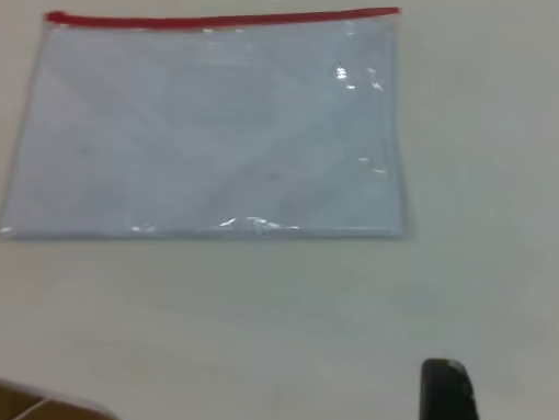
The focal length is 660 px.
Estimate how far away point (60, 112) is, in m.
0.56
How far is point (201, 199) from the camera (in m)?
0.53
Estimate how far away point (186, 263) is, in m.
0.50
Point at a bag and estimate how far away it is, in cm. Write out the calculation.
Pixel: (210, 131)
Edge pixels: (22, 124), (394, 122)
Span in pixels = sqrt((394 - 22)^2 + (124 - 122)^2) = 372 px
True span ≈ 31.3 cm
Depth = focal length * true span / span in pixels = 660 * 31.3 / 372 = 55.5 cm
